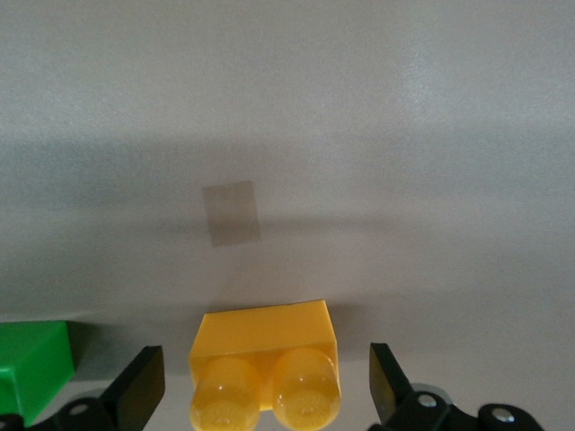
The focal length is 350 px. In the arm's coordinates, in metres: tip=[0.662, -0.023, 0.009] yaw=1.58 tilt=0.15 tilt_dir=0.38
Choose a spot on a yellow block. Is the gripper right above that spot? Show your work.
Yellow block: at (266, 358)
Going straight down, the gripper lands at: (268, 350)
Error right in the image: about 0.000 m
Error up in the image: about 0.005 m (as if seen from straight overhead; perspective puts the point's pixel below the landing spot)
Image right, in the arm's axes = (cos(yaw), sin(yaw)) = (cos(1.58), sin(1.58)) = (-0.009, 1.000)
Image up, in the arm's axes = (-sin(yaw), cos(yaw)) = (-1.000, -0.009)
Move = error right * image right + error up * image up = 0.000 * (-0.009, 1.000) + 0.005 * (-1.000, -0.009) = (-0.005, 0.000) m
Target = tip + move = (0.662, -0.023) + (-0.005, 0.000) = (0.657, -0.023) m
Distance to move = sqrt((-0.005)^2 + 0.000^2) = 0.005 m
Lined up (within 0.02 m)? 0.005 < 0.02, so yes
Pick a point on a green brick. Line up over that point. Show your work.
Green brick: at (37, 365)
Going straight down, the gripper lands at: (268, 350)
Error right in the image: about -0.103 m
Error up in the image: about 0.001 m
Image right, in the arm's axes = (cos(yaw), sin(yaw)) = (cos(1.58), sin(1.58)) = (-0.009, 1.000)
Image up, in the arm's axes = (-sin(yaw), cos(yaw)) = (-1.000, -0.009)
Move = error right * image right + error up * image up = -0.103 * (-0.009, 1.000) + 0.001 * (-1.000, -0.009) = (0.000, -0.103) m
Target = tip + move = (0.662, -0.023) + (0.000, -0.103) = (0.662, -0.126) m
Distance to move = sqrt(0.000^2 + (-0.103)^2) = 0.103 m
Lined up already (within 0.02 m)? 0.103 >= 0.02, so no
